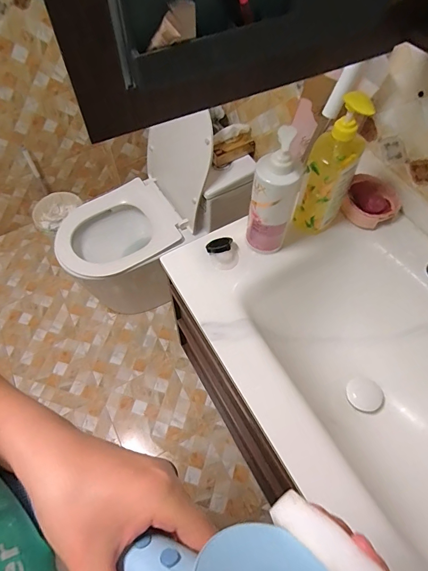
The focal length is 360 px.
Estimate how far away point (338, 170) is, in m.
0.592
